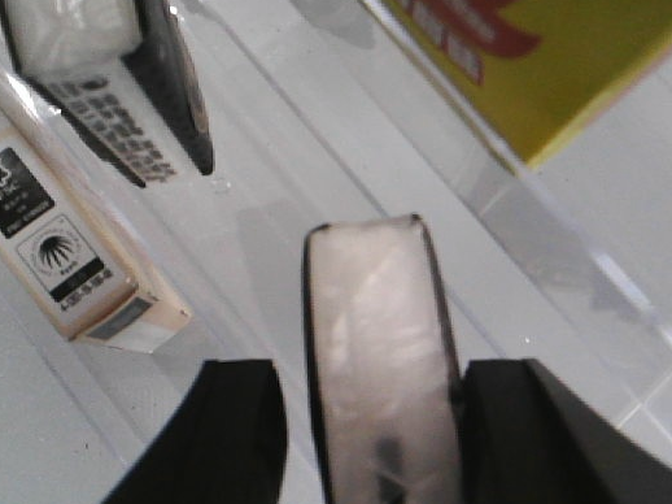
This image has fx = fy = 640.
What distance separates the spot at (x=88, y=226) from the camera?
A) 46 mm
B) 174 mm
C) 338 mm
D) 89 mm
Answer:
B
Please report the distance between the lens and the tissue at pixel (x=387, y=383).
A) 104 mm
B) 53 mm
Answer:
A
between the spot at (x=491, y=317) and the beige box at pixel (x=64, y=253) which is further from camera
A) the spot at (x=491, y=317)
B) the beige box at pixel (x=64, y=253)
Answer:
A
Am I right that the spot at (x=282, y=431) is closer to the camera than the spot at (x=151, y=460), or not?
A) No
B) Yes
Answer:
A
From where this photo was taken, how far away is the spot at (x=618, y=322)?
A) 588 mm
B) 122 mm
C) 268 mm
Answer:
C
